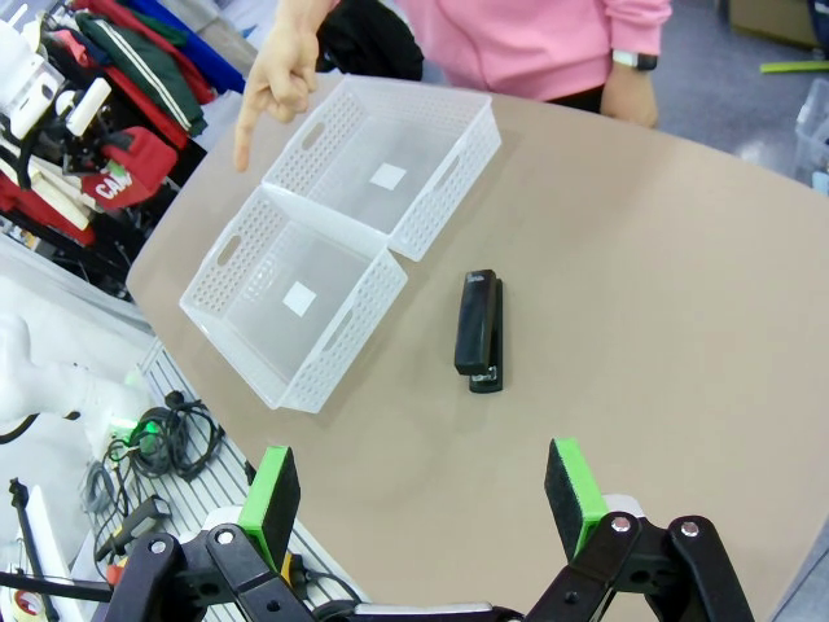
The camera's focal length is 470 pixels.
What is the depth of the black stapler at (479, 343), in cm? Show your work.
Real span ~ 11.7 cm
Opposite edges: (479, 271), (479, 391)
Span in pixels = 391 - 271 = 120 px
Distance from the camera = focal length * real span / span in pixels = 470 * 11.7 / 120 = 45.8 cm
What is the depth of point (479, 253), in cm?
51.7
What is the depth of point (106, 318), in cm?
181.3
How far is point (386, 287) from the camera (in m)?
0.518
